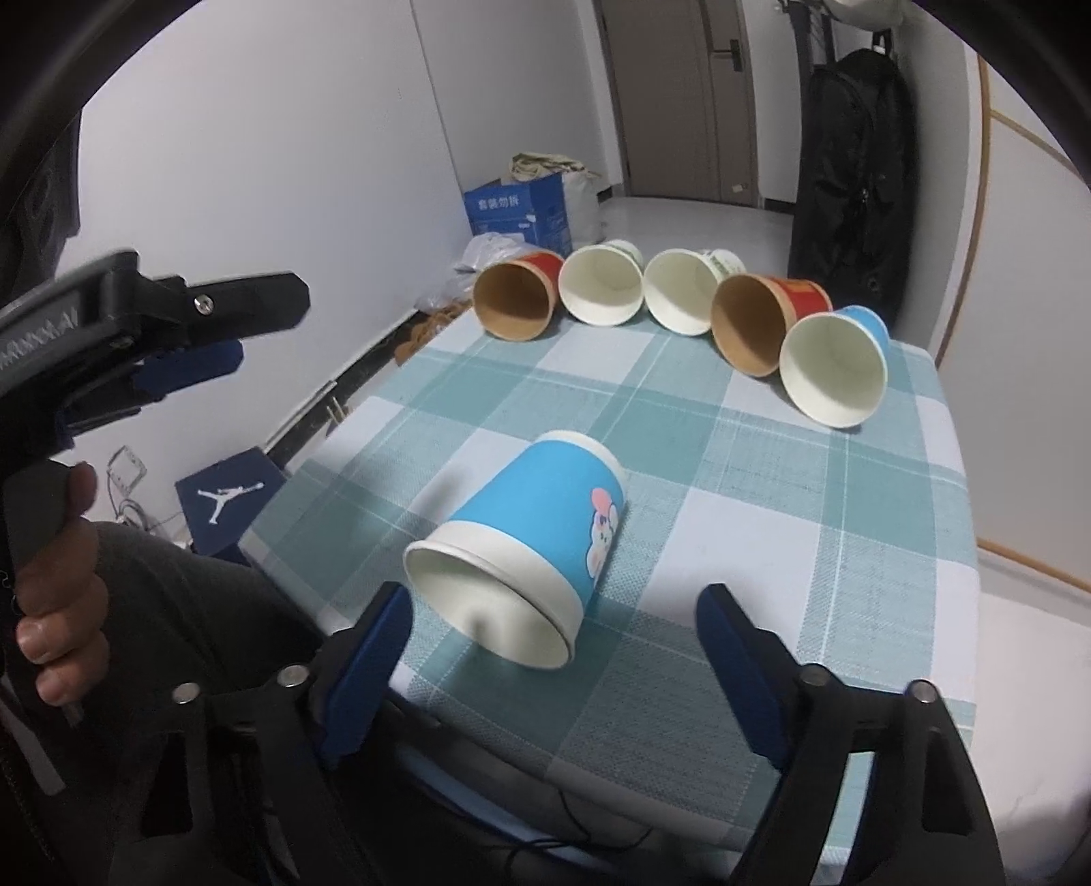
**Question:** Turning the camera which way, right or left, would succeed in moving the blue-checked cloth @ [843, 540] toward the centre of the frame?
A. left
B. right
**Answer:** B

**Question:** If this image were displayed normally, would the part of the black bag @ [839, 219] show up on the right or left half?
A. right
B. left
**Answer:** A

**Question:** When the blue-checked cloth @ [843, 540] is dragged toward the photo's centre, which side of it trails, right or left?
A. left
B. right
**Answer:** B

